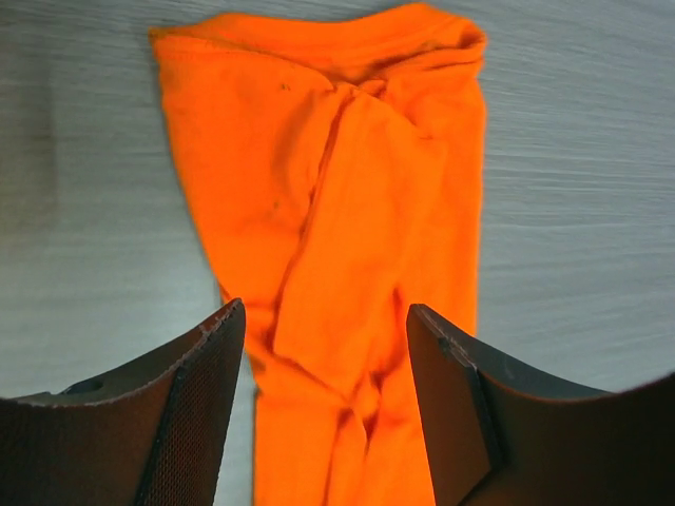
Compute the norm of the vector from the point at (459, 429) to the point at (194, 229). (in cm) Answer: 18.8 centimeters
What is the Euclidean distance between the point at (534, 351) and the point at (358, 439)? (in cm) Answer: 18.4 centimeters
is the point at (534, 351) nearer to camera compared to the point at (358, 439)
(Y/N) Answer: N
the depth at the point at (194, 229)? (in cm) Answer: 23.5 centimeters
